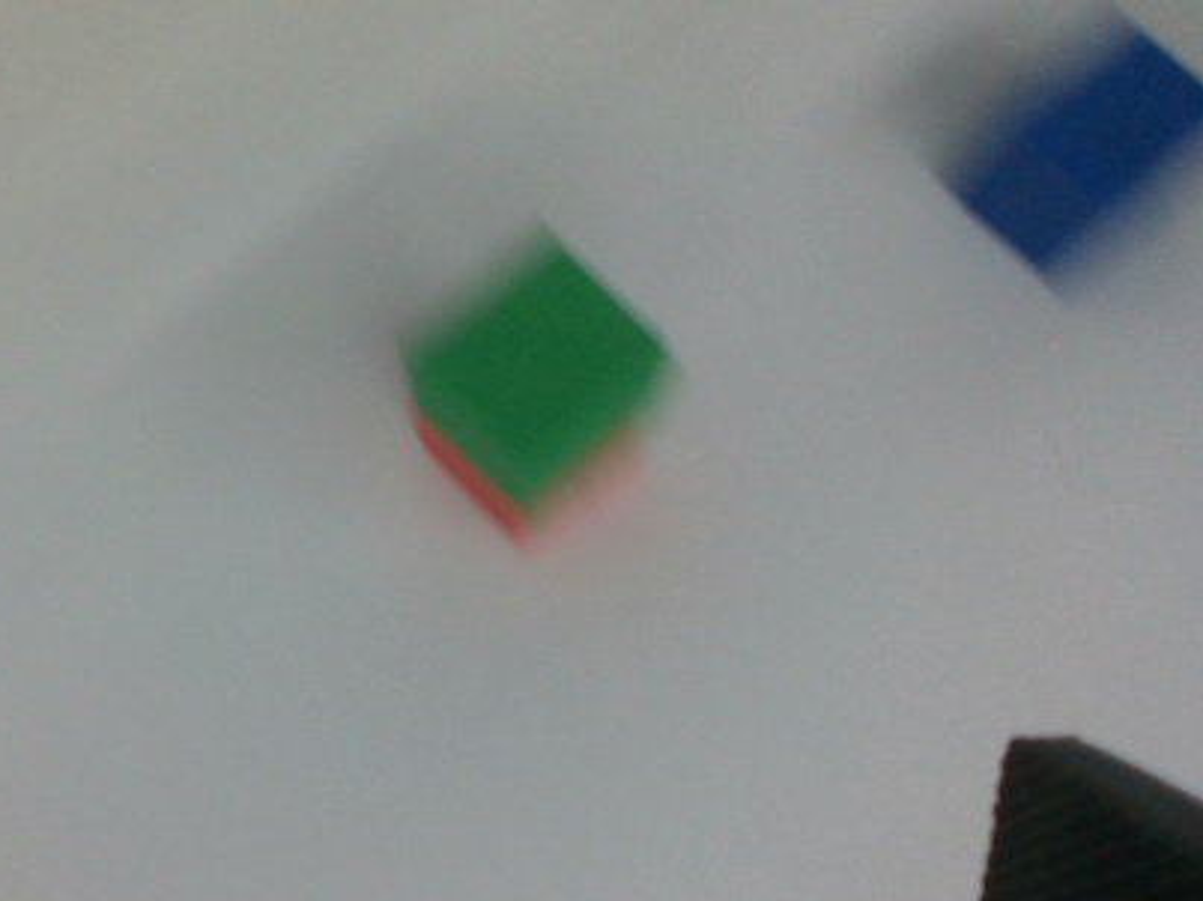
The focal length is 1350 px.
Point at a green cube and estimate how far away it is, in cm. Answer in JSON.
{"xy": [541, 356], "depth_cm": 33.9}
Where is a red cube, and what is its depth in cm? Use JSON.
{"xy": [508, 490], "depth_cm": 37.7}
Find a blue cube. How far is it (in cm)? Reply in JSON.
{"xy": [1091, 147], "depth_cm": 39.1}
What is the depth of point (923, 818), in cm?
39.9
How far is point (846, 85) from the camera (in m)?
0.453
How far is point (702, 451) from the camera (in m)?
0.430
